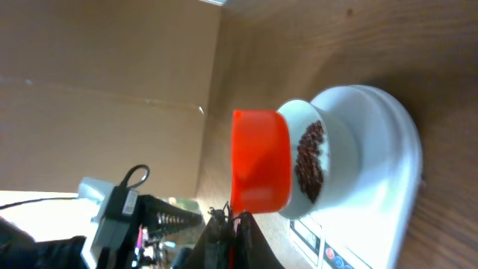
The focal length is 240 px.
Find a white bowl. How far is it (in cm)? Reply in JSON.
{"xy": [301, 114], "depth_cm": 26.9}
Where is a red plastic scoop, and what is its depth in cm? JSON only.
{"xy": [261, 141], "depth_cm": 11.9}
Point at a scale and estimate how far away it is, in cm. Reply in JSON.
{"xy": [347, 236], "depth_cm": 24.3}
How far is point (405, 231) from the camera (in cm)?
21.3
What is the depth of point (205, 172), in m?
0.933
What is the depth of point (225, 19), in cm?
88.3
